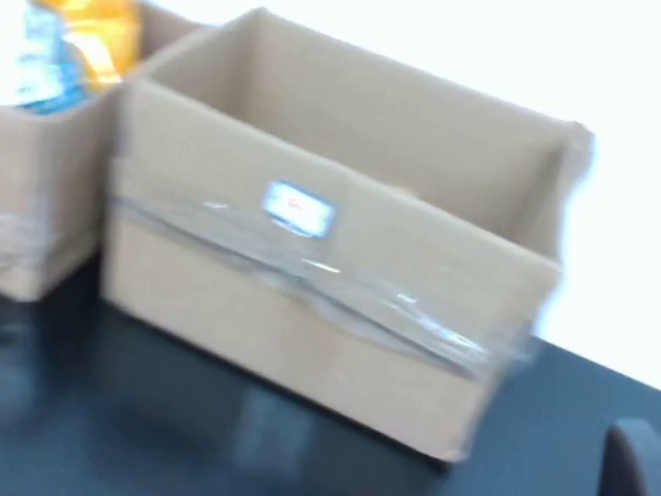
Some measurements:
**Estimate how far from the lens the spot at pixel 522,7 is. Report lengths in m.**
0.617 m

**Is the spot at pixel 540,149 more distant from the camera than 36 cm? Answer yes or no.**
Yes

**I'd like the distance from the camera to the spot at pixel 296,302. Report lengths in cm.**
53.8 cm

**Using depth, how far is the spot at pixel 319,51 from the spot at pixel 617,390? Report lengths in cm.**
36.6 cm

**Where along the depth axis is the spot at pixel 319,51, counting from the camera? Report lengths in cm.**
63.6 cm

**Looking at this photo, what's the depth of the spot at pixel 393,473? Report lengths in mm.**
553 mm

